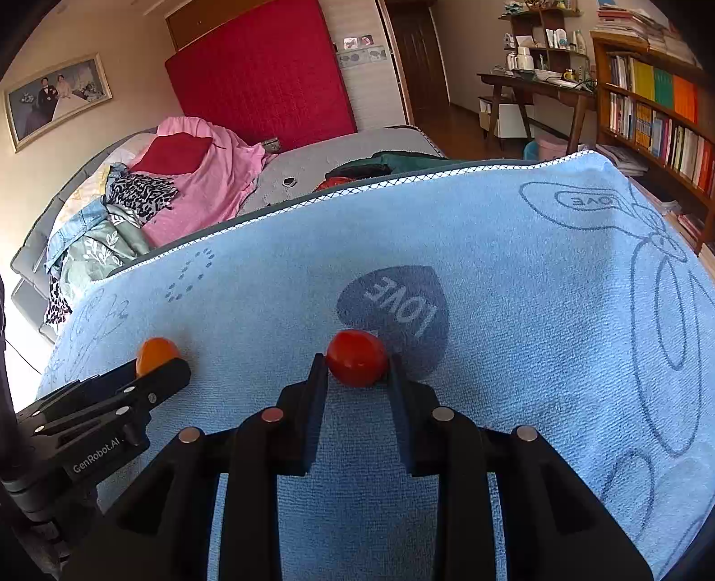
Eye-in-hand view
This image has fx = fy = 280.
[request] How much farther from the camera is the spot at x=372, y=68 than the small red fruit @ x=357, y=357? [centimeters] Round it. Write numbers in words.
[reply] Two hundred ten centimetres
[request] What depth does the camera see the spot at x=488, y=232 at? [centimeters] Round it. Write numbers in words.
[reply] Eighteen centimetres
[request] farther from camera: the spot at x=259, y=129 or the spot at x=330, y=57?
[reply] The spot at x=259, y=129
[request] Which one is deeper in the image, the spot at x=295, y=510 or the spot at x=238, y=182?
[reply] The spot at x=238, y=182
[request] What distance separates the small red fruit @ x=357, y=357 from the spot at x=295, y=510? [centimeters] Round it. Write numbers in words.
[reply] Eight centimetres
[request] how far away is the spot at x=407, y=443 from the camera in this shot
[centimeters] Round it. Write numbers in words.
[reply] Seven centimetres
